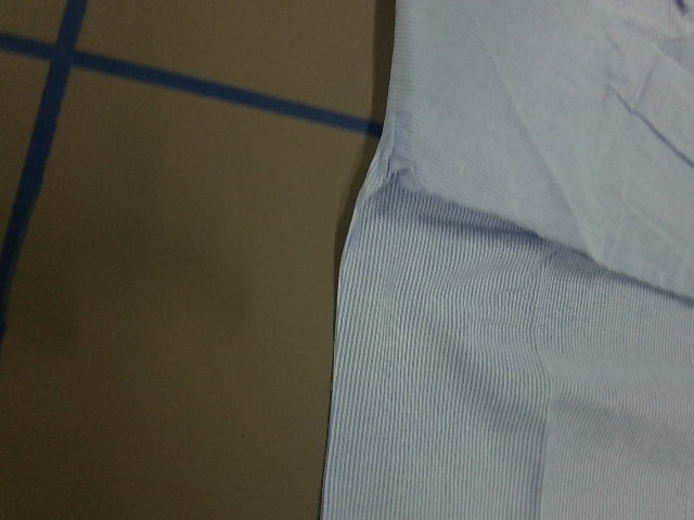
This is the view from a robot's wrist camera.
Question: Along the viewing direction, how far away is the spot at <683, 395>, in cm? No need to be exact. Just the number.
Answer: 33

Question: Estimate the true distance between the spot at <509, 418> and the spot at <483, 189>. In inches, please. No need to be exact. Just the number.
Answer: 6

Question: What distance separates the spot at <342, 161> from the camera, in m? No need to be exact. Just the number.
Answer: 0.29

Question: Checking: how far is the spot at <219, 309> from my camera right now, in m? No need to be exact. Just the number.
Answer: 0.26

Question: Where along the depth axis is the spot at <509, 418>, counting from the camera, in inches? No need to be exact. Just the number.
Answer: 12

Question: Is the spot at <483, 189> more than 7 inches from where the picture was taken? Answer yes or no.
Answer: yes

